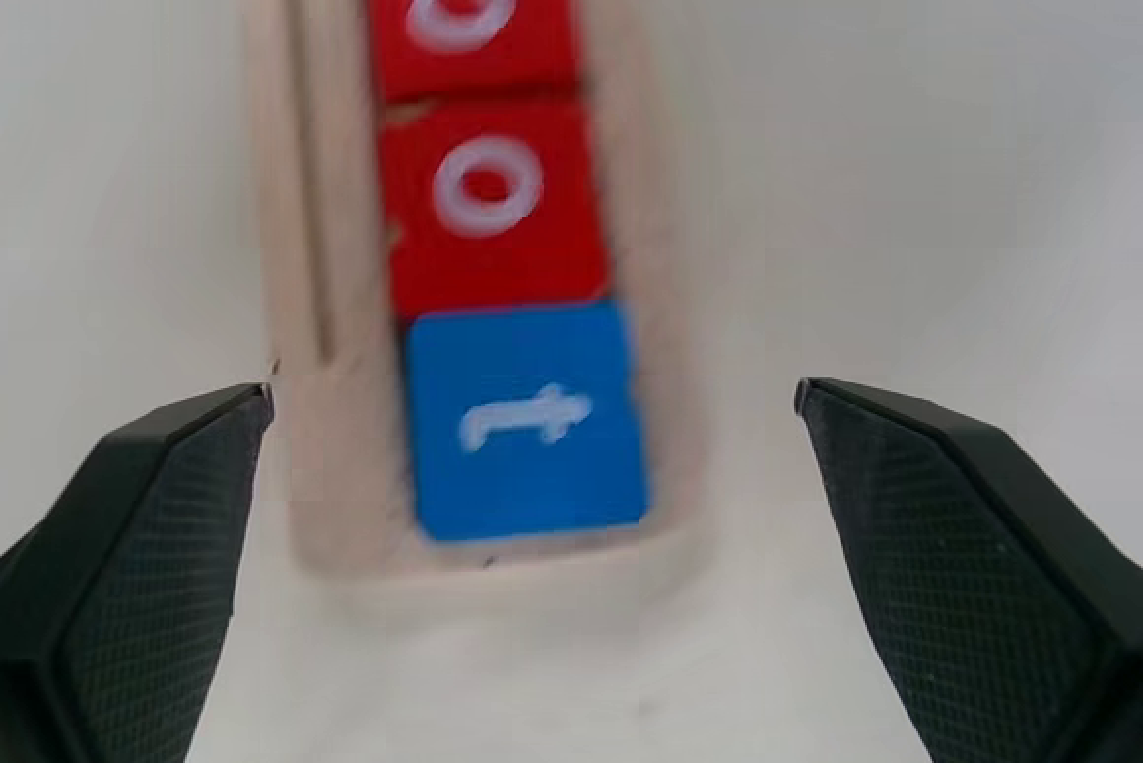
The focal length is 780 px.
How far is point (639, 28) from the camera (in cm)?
12.5
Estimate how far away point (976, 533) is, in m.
0.067
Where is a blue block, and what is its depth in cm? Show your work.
Pixel: (527, 446)
Opposite edges: (411, 432), (635, 414)
Apparent size = √((635 - 411)² + (432 - 414)²) = 225 px
Physical size ≈ 3.0 cm
Depth = focal length × physical size / apparent size = 780 × 3.0 / 225 = 10.4 cm
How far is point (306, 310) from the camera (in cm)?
11.8
